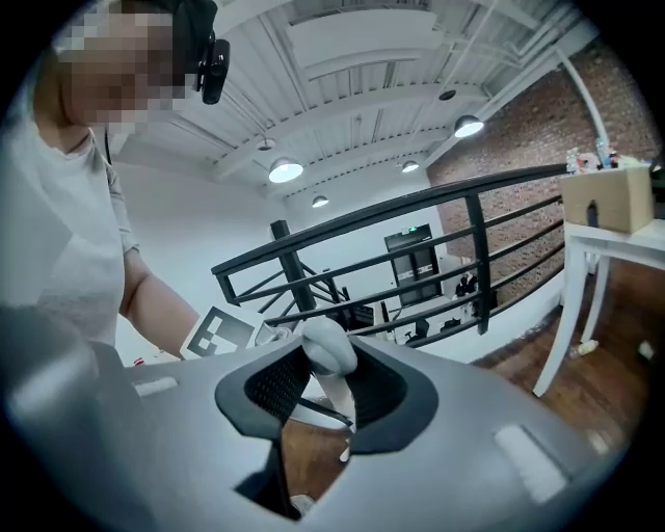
the spot at pixel (301, 283) depth estimate	78 centimeters.
the spot at pixel (341, 117) depth from viewpoint	196 centimeters.
camera depth of the spot at pixel (213, 153)	205 centimeters.
viewer distance to the spot at pixel (345, 162)	386 centimeters.
range to the spot at pixel (390, 166)	529 centimeters.
direct distance the spot at pixel (301, 283)–the spot at pixel (380, 143)	457 centimeters.
the spot at pixel (228, 170) camera depth	234 centimeters.
